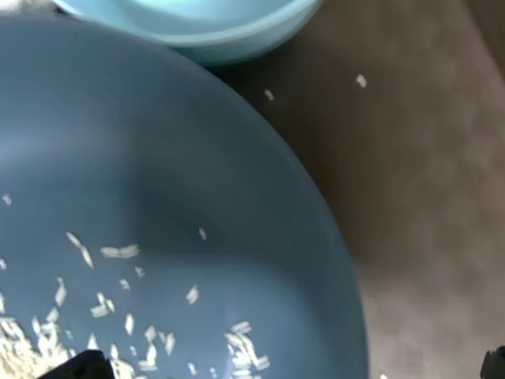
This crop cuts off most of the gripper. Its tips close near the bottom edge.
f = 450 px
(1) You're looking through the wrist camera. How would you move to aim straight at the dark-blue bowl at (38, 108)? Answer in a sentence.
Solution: For a straight-on approach to the dark-blue bowl at (38, 108), shift the end effector 8.9 cm to the left and 3.9 cm up.
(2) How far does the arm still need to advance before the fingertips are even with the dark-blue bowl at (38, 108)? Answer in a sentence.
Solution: Moving straight along its axis, the tool tip reaches the level of the dark-blue bowl at (38, 108) after 8.3 cm.
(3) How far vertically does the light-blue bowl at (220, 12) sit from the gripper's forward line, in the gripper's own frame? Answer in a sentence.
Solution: Measured in the wrist cam image, the light-blue bowl at (220, 12)'s vertical distance from the end effector's aim line is 6.8 cm up.
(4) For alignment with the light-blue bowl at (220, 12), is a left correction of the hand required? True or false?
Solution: True.
